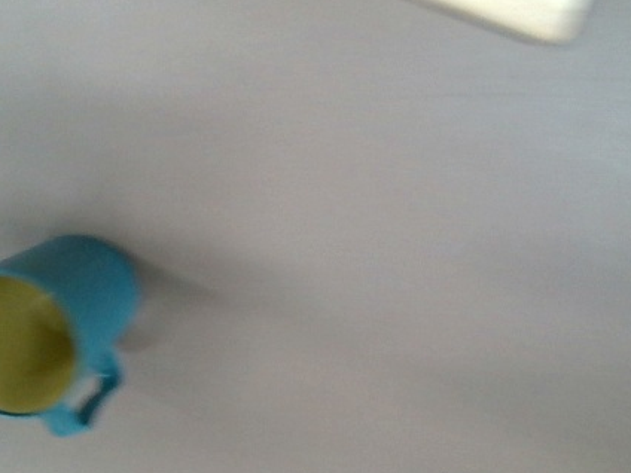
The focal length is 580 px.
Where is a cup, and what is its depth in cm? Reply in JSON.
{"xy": [26, 327], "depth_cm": 34.6}
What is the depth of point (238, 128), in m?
0.341
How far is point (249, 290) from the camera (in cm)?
37.2
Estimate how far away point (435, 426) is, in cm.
39.6
